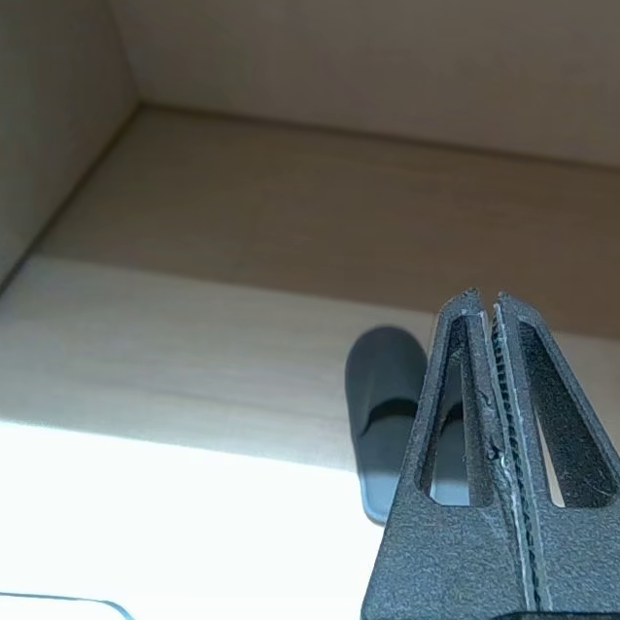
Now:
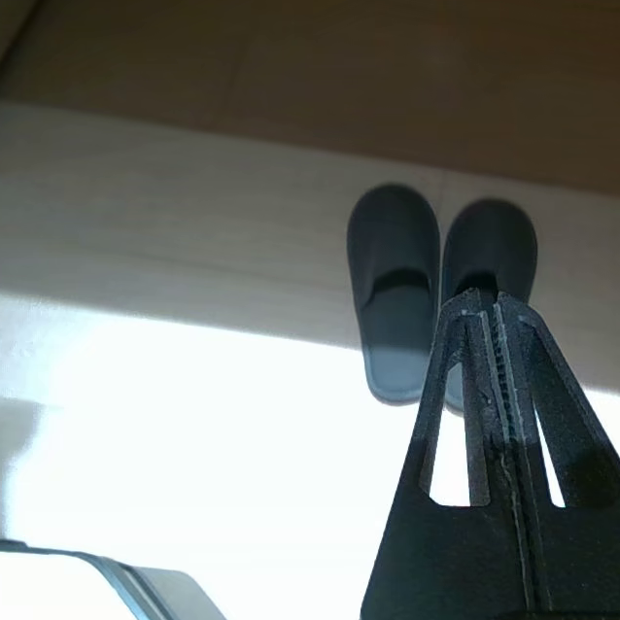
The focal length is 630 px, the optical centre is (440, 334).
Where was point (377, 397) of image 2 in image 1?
[368, 518]
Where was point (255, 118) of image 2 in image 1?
[265, 270]
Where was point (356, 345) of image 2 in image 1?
[351, 469]
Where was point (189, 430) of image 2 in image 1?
[187, 553]
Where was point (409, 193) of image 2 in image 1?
[402, 334]
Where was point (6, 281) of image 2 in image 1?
[26, 412]
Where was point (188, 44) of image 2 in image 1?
[210, 210]
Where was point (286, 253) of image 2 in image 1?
[288, 387]
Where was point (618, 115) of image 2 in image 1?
[586, 267]
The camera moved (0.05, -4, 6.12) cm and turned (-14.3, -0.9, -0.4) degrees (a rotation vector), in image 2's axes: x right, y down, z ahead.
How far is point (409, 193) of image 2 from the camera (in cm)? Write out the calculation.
Match in image 1: (402, 334)
Lens distortion: small
Without the rotation = (402, 334) rotated by (14.3, 0.9, 0.4) degrees = (411, 173)
Shift in y = 173 - 193 = -20 px
Pixels from centre = 173 - 334 = -161 px
Depth = (focal length * move down - pixels from centre * move ahead) / shift = (630 * (-4) - (-161) * 6.12) / (-20) = (-2520 - (-985.32)) / (-20) = -1534.68 / (-20) = 76.7 cm
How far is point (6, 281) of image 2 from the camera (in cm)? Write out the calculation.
Match in image 1: (26, 412)
Lens distortion: small
Without the rotation = (26, 412) rotated by (14.3, 0.9, 0.4) degrees = (40, 251)
Shift in x = 40 - 6 = 34 px
Pixels from centre = 40 - 440 = -400 px
Depth = (focal length * move right - pixels from centre * move ahead) / shift = (630 * 0.05 - (-400) * 6.12) / 34 = (31.5 - (-2448)) / 34 = 2479.5 / 34 = 72.9 cm
